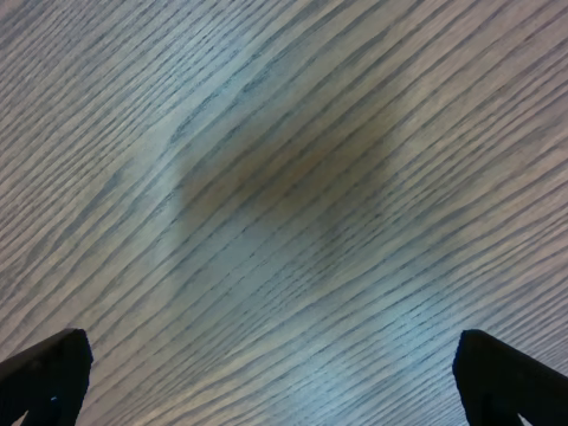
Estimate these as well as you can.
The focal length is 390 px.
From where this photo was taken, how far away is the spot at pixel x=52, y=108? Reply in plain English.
The camera sees the spot at pixel x=52, y=108 at a depth of 18.8 cm.
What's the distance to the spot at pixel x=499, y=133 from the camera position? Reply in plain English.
The distance from the camera to the spot at pixel x=499, y=133 is 19.9 cm.
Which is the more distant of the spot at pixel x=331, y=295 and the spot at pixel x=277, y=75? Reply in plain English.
Comparing how far the spot at pixel x=331, y=295 and the spot at pixel x=277, y=75 are from the camera, the farther is the spot at pixel x=331, y=295.
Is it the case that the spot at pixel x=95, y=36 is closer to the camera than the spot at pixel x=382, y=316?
yes
